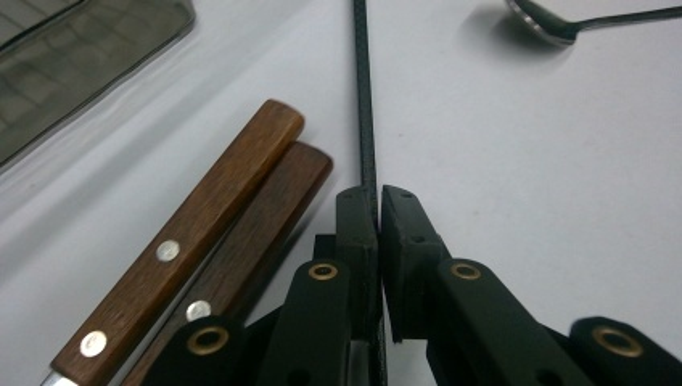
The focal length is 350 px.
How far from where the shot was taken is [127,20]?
4.82 inches

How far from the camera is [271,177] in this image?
0.112 m

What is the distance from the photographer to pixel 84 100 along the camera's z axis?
12.5 cm

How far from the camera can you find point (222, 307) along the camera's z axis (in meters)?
0.095

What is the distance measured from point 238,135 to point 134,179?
0.039 metres

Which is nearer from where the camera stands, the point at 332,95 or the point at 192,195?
the point at 192,195

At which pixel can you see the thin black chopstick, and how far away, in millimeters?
[362,97], 141 millimeters

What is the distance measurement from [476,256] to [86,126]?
5.75 inches

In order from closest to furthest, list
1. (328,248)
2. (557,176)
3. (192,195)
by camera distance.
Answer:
(328,248) → (192,195) → (557,176)

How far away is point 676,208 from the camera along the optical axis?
0.436 ft

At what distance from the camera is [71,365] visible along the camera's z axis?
0.086m

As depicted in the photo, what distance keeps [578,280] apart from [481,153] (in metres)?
0.055

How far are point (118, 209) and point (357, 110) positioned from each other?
0.302 feet

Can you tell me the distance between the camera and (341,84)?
0.471 feet

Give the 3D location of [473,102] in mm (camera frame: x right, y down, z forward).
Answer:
(56, -38, 146)

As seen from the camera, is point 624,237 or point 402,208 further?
point 624,237

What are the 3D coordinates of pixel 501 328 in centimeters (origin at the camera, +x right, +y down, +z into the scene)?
(2.5, 2.1, 5.5)

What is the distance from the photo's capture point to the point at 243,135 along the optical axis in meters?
0.117
